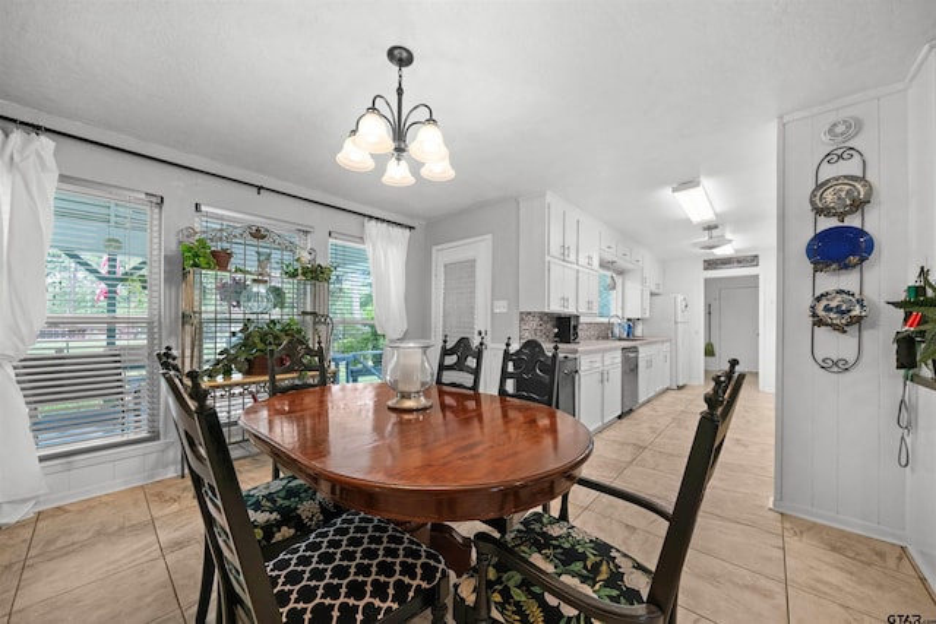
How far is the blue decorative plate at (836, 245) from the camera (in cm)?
210.7
